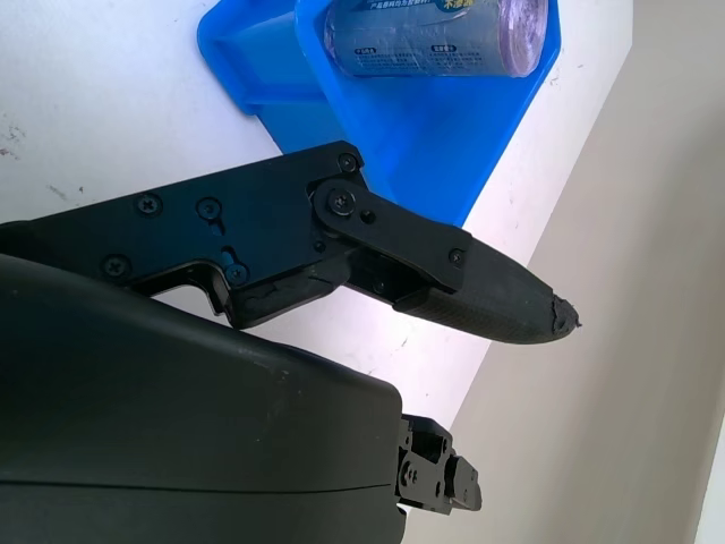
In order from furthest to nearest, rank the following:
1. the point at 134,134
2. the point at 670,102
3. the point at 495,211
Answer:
the point at 670,102
the point at 495,211
the point at 134,134

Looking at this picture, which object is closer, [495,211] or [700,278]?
[495,211]

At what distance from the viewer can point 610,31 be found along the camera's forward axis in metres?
0.66

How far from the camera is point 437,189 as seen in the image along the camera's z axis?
1.015 feet

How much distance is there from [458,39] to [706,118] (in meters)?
0.75

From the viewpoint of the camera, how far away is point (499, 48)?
20.7 cm

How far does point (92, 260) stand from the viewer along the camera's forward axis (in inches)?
2.63

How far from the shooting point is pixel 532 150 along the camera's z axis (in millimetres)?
540

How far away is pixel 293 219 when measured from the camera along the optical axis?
8.3cm

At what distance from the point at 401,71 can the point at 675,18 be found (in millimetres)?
866

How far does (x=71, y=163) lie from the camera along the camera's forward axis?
0.18 m

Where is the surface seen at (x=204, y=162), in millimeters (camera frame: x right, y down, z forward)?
(-85, -56, 226)

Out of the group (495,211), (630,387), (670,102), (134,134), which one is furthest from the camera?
(670,102)

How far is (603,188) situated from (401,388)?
0.53 meters

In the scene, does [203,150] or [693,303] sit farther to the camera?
[693,303]

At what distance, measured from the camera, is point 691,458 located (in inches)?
22.58

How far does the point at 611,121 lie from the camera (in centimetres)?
77.8

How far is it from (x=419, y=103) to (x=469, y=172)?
0.07m

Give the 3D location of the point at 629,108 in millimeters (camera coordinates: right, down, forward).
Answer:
(455, -292, 781)

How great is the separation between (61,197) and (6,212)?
19 millimetres

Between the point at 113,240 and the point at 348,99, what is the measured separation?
24.2cm

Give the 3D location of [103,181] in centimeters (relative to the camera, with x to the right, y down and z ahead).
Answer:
(-11.6, -4.0, 19.1)

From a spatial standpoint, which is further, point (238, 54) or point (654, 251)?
point (654, 251)
